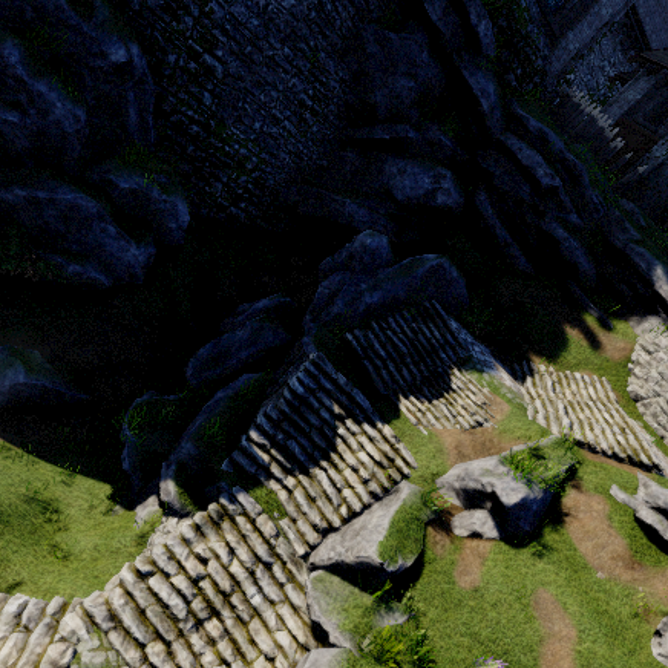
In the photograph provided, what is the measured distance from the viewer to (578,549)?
446 inches

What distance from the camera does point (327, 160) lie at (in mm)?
20528

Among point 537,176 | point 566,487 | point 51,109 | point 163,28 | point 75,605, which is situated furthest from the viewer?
point 537,176

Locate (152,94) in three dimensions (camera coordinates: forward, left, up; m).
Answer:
(16.29, 5.77, 7.50)

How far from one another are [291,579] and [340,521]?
5.87ft

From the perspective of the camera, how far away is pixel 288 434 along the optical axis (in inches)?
464

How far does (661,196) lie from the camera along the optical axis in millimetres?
24456

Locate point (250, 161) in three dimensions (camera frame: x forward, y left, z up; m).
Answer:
(19.41, 3.20, 6.46)

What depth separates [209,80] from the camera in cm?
1747

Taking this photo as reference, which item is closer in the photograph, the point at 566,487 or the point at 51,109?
the point at 566,487

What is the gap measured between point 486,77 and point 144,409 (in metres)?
16.7

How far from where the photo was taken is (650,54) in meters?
26.1

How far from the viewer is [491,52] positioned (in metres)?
19.0

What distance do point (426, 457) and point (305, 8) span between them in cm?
1536

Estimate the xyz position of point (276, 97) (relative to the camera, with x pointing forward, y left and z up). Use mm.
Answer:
(18619, 2090, 8443)

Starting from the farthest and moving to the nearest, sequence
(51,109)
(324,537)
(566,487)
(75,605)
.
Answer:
1. (51,109)
2. (566,487)
3. (324,537)
4. (75,605)

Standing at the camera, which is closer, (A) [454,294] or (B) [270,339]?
(B) [270,339]

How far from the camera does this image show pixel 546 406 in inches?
631

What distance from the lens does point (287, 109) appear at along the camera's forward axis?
62.5 ft

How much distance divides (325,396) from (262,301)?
578cm

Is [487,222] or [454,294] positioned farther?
[487,222]

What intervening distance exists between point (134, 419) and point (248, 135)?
11623 mm

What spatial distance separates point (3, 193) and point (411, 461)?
13230mm
